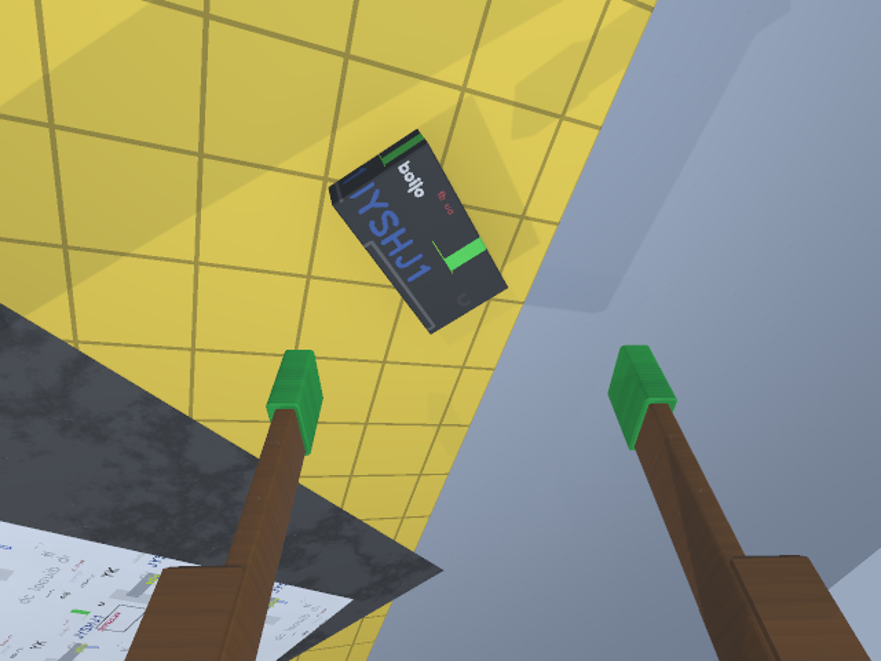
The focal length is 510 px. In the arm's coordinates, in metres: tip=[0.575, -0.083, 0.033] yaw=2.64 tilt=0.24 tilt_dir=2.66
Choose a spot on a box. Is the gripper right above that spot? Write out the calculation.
Box: pixel (417, 232)
Spot straight below the gripper: (413, 254)
Error right in the picture ≈ 0.002 m
Error up in the picture ≈ 0.010 m
Picture right, in the arm's axes = (cos(yaw), sin(yaw)) = (cos(2.64), sin(2.64)) = (-0.877, 0.481)
Picture up, in the arm's axes = (-sin(yaw), cos(yaw)) = (-0.481, -0.877)
Move = error right × picture right + error up × picture up = 0.002 × (-0.877, 0.481) + 0.010 × (-0.481, -0.877) = (-0.007, -0.008) m
Target = tip + move = (0.575, -0.083) + (-0.007, -0.008) = (0.568, -0.091) m
Distance to move = √((-0.007)² + (-0.008)²) = 0.011 m
Lined up (within 0.02 m)? 0.011 < 0.02, so yes
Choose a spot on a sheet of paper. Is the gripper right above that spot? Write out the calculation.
Sheet of paper: pixel (109, 599)
Spot straight below the gripper: (413, 254)
Error right in the picture ≈ -0.215 m
Error up in the picture ≈ -0.242 m
Picture right, in the arm's axes = (cos(yaw), sin(yaw)) = (cos(2.64), sin(2.64)) = (-0.877, 0.481)
Picture up, in the arm's axes = (-sin(yaw), cos(yaw)) = (-0.481, -0.877)
Move = error right × picture right + error up × picture up = -0.215 × (-0.877, 0.481) + (-0.242) × (-0.481, -0.877) = (0.305, 0.109) m
Target = tip + move = (0.575, -0.083) + (0.305, 0.109) = (0.880, 0.026) m
Distance to move = √(0.305² + 0.109²) = 0.324 m
Lined up (within 0.02 m)? 0.324 ≥ 0.02, so no
